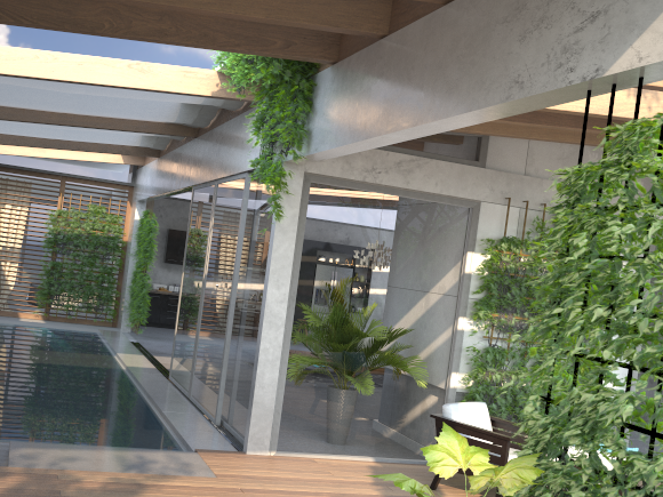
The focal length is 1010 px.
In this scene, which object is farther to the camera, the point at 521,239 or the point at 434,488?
the point at 521,239

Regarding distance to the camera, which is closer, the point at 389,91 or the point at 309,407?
the point at 389,91

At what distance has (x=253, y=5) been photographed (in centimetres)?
673

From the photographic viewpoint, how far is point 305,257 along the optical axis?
375 inches

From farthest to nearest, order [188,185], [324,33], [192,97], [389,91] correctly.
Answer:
[188,185] → [192,97] → [324,33] → [389,91]

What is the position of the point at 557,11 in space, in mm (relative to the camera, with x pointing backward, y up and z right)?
(-4618, 1077, 1029)

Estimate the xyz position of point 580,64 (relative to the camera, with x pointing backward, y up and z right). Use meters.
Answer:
(-4.35, 0.79, 1.07)

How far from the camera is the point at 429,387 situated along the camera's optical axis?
990 cm

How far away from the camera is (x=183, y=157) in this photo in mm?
15627

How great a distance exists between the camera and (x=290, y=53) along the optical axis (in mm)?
8016

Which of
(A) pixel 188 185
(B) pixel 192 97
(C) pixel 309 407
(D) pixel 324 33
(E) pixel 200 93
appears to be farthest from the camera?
(A) pixel 188 185

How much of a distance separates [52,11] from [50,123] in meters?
6.86

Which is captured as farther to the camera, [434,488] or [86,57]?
[86,57]

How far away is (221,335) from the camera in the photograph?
36.8 feet

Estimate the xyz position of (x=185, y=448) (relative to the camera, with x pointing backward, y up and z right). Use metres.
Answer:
(-9.73, -1.92, -1.39)

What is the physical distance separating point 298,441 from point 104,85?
397 centimetres

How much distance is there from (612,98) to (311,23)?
3033 mm

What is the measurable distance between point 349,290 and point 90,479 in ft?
10.2

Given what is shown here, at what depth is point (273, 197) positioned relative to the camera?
8967 millimetres

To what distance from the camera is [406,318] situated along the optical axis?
9817 mm

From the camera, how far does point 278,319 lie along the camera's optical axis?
9395mm

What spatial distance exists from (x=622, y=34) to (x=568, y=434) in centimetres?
162

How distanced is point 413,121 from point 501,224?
4.05 m
